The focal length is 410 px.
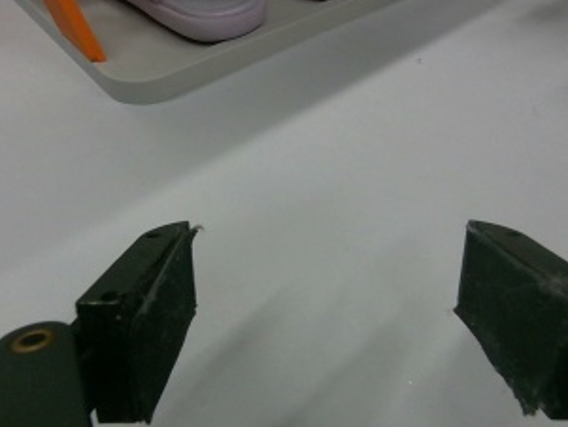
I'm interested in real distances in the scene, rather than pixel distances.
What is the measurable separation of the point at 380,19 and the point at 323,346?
21.0cm

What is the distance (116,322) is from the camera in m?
0.06

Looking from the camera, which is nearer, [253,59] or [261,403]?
[261,403]

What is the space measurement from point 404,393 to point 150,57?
18.5 cm

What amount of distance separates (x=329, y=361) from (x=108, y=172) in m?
0.11

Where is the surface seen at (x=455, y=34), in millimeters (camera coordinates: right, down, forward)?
(101, -105, 238)

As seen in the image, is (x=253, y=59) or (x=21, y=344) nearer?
(x=21, y=344)

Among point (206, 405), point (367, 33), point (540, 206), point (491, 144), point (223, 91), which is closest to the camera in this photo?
point (206, 405)

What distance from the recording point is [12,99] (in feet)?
0.65

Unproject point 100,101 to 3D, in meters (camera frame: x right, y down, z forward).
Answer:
(-0.086, -0.053, 0.196)

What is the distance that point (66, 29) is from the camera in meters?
0.20

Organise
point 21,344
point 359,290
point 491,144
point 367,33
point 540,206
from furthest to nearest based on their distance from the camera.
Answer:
point 367,33 > point 491,144 > point 540,206 > point 359,290 > point 21,344

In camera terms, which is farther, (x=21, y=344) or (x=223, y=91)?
(x=223, y=91)

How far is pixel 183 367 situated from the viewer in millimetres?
115

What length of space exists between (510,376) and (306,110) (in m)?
0.14

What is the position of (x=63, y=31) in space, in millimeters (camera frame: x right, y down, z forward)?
(-108, -89, 203)

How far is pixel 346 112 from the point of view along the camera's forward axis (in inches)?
7.49

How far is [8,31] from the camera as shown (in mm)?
238

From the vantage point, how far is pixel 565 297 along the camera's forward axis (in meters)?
0.06

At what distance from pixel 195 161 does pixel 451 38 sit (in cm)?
17.0

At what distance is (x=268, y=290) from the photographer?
13.1 cm

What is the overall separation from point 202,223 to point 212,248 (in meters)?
0.01

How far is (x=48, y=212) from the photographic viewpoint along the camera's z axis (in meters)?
0.15
